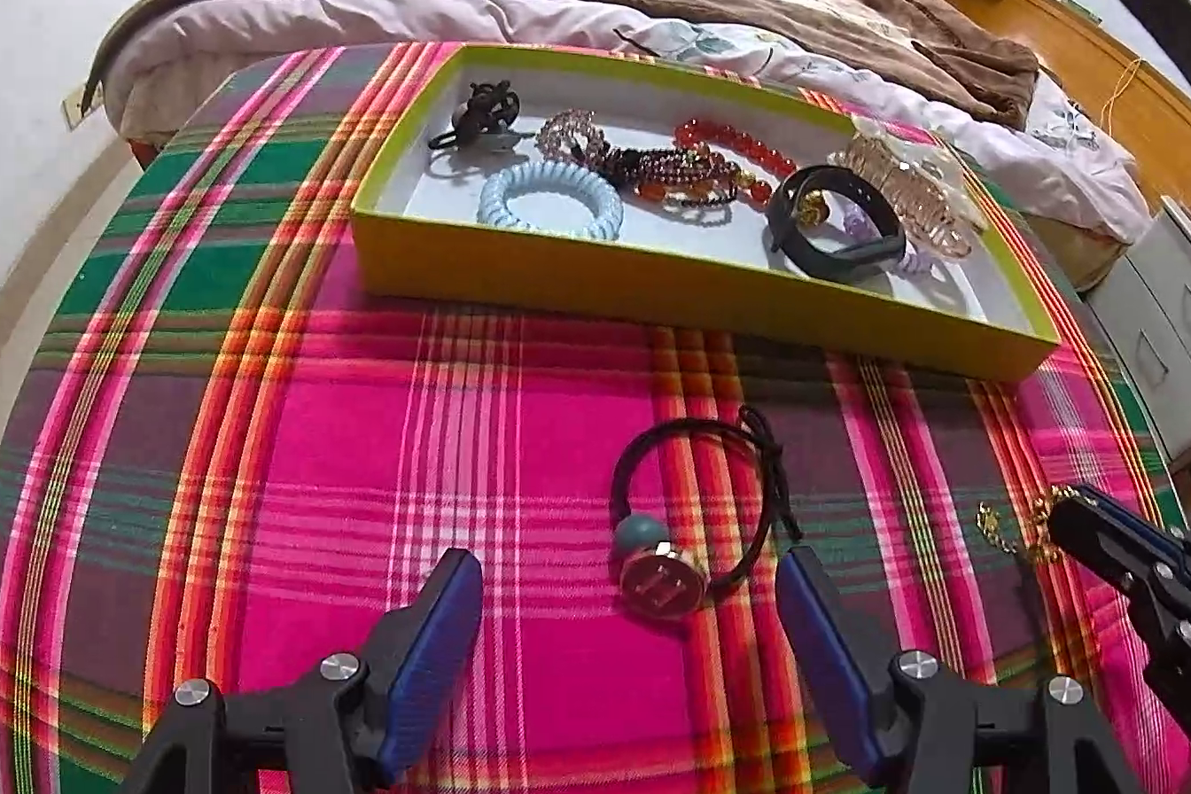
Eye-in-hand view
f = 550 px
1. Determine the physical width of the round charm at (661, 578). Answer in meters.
0.020 meters
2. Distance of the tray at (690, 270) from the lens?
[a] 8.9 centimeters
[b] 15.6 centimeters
[b] 15.6 centimeters
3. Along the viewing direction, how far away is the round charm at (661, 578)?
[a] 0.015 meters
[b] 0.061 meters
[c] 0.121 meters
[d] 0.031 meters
[c] 0.121 meters
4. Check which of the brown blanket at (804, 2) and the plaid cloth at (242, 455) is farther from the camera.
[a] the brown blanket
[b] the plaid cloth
[a] the brown blanket
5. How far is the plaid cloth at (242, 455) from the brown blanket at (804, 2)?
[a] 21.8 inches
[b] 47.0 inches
[b] 47.0 inches
